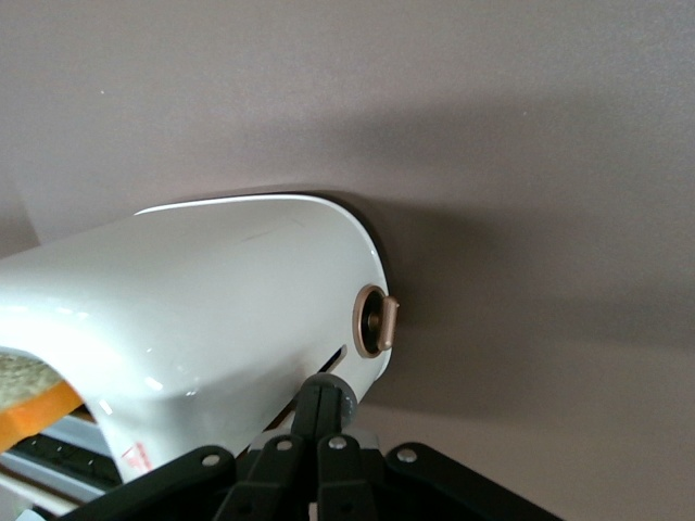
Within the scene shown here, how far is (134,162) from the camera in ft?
1.074

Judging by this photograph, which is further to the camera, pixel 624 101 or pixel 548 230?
pixel 548 230

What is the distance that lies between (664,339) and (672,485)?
9.1cm

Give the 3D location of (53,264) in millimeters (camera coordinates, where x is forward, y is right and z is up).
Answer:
(169, -122, -1)

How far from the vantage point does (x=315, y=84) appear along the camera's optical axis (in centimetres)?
23.8

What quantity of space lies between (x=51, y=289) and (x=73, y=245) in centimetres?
5.6

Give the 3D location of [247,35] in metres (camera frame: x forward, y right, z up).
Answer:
(0.246, -0.062, 0.134)

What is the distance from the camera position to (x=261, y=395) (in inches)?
5.91

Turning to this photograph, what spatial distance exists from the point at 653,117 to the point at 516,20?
0.239 ft

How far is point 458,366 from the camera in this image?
10.31 inches

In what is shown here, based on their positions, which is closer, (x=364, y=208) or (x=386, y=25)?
(x=386, y=25)

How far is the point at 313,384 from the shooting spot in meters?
0.152

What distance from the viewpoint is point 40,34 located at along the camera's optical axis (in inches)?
12.74

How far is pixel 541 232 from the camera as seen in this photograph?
0.213 m

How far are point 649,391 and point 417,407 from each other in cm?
13.6

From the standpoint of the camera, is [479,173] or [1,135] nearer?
[479,173]

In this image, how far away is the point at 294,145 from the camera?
258mm

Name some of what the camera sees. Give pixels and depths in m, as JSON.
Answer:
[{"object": "toaster", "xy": [207, 315], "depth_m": 0.147}]
